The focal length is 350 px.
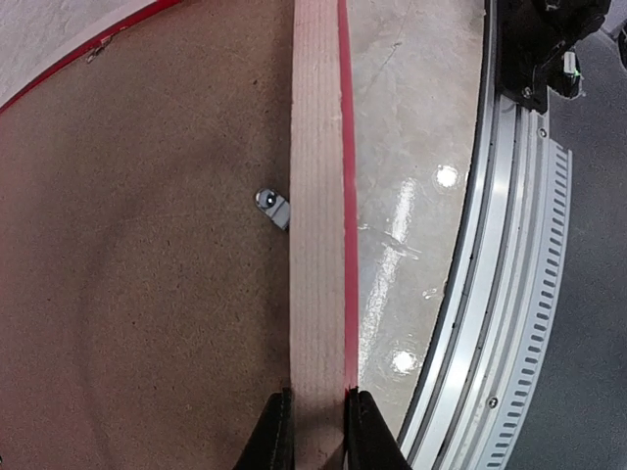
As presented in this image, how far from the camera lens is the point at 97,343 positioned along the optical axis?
0.429 ft

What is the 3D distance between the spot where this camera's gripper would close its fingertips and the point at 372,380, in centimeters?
17.4

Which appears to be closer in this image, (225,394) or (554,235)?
(225,394)

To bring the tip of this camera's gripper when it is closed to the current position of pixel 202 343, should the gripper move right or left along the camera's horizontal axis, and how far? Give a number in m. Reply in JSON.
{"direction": "left", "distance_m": 0.041}

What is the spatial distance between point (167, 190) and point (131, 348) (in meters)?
0.07

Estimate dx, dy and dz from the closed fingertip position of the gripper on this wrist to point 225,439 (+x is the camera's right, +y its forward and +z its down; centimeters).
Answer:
(-3.3, 1.3, 2.2)

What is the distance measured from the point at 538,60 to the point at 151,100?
39.5 cm

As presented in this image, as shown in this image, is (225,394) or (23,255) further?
(23,255)

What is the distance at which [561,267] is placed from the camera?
289 mm

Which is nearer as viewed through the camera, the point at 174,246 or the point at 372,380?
the point at 174,246

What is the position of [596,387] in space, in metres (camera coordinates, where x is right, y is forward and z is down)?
(0.328, 0.281, 0.177)

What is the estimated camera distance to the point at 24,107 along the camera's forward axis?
19.0 cm

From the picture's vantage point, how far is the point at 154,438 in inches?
4.60

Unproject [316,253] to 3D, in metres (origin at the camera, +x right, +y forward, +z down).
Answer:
(0.001, 0.095, 0.005)

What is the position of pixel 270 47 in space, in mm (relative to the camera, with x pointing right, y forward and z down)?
(-17, 123, -75)

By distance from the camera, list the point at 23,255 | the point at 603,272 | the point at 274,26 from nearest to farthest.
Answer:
the point at 274,26 < the point at 23,255 < the point at 603,272

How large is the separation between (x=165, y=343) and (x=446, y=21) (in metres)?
0.40

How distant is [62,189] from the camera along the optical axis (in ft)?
0.50

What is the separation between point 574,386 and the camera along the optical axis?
276 mm

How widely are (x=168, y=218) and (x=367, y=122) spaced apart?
0.20 meters

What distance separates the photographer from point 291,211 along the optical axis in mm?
99

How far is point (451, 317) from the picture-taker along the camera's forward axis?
0.27 metres

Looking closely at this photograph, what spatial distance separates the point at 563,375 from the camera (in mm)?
275

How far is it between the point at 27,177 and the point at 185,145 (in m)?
0.14

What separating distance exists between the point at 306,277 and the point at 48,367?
165 millimetres

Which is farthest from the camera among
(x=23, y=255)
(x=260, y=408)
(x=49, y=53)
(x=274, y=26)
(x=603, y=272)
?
(x=603, y=272)

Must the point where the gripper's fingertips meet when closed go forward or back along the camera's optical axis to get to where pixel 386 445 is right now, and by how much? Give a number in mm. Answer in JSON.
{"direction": "back", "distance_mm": 31}
